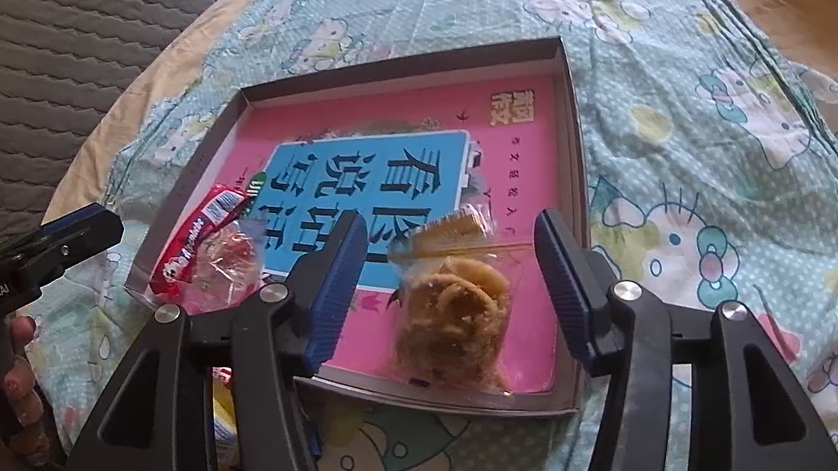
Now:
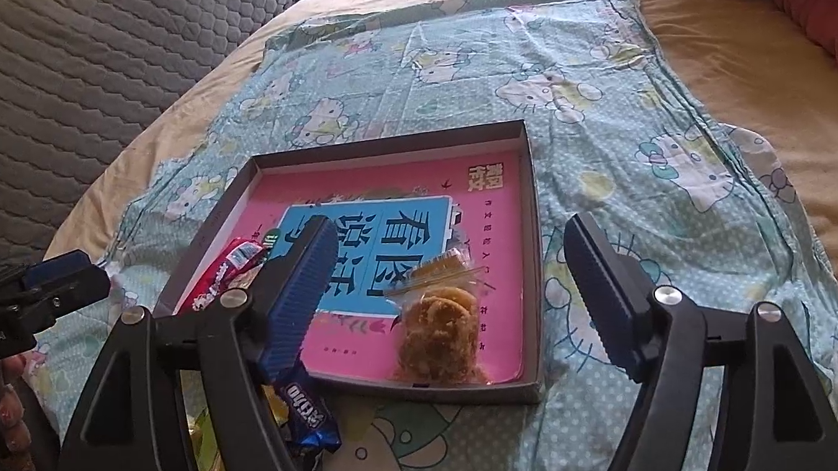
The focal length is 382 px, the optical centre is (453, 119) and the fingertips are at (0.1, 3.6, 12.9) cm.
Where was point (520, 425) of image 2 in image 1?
[545, 448]
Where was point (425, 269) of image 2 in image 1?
[433, 231]
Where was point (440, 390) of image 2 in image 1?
[447, 403]
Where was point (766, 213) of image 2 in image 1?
out of view
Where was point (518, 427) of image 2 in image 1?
[541, 451]
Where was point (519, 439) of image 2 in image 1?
[542, 468]
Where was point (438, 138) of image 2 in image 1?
[455, 59]
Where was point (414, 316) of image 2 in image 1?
[420, 301]
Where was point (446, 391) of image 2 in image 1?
[455, 405]
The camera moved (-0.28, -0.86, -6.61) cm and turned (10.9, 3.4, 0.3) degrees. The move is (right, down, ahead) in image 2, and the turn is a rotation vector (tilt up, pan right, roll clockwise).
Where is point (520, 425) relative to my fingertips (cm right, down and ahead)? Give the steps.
Same point in image 1: (545, 448)
Lens distortion: too large to triangulate
Estimated depth ≈ 14.9 cm
Right of the camera ≈ 3.5 cm
Down from the camera ≈ 15.9 cm
From the fingertips = (right, down, depth) - fingertips = (3.5, 15.9, 14.9) - (0.1, 3.6, 12.9) = (3.4, 12.3, 2.0) cm
Between the fingers? no
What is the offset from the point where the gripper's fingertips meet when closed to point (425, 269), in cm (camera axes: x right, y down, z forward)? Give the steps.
Same point in image 1: (433, 231)
Lens distortion: too large to triangulate
Estimated depth ≈ 22.5 cm
Right of the camera ≈ -1.7 cm
Down from the camera ≈ 9.3 cm
From the fingertips = (right, down, depth) - fingertips = (-1.7, 9.3, 22.5) - (0.1, 3.6, 12.9) = (-1.8, 5.7, 9.6) cm
Between the fingers? no
